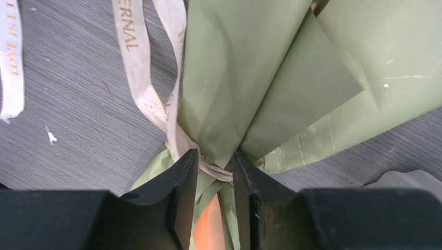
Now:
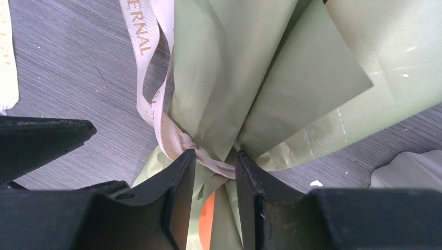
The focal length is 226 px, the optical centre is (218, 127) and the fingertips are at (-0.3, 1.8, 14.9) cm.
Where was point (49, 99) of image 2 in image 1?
[54, 109]
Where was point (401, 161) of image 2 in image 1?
[387, 179]
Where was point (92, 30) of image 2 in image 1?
[102, 46]
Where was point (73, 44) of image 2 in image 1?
[82, 59]
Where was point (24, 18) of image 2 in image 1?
[35, 32]
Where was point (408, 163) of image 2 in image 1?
[393, 181]
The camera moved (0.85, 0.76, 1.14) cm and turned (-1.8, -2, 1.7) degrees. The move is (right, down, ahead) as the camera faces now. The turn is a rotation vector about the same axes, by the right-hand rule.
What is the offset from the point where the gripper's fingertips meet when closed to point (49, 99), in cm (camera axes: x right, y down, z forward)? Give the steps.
Match in image 1: (54, 109)
Lens distortion: small
Corrected for the turn = (54, 109) rotated by (1.8, 2, -1.7) degrees = (65, 107)
Parallax in x = 65 - 49 = 16 px
Pixels from centre = 65 - 218 = -153 px
Depth = (focal length × move right - pixels from centre × move ahead) / parallax = (226 × 0.85 - (-153) × 1.14) / 16 = (192.1 - (-174.42)) / 16 = 366.52 / 16 = 22.9 cm
Right of the camera ≈ -17.3 cm
Down from the camera ≈ -2.9 cm
Offset = (right, down, depth) - fingertips = (-17.3, -2.9, 22.9) - (-0.3, 1.8, 14.9) = (-17.0, -4.7, 8.0) cm
Between the fingers? no
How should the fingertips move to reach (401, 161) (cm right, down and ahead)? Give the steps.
Match in image 1: (387, 179)
Lens distortion: small
Corrected for the turn = (387, 179) rotated by (1.8, 2, -1.7) degrees = (400, 168)
Parallax in y = 168 - 161 = 7 px, too small to triangulate
Depth ≈ 17.7 cm
Right of the camera ≈ 14.6 cm
Down from the camera ≈ 2.6 cm
Offset = (right, down, depth) - fingertips = (14.6, 2.6, 17.7) - (-0.3, 1.8, 14.9) = (14.9, 0.8, 2.8) cm
Between the fingers? no
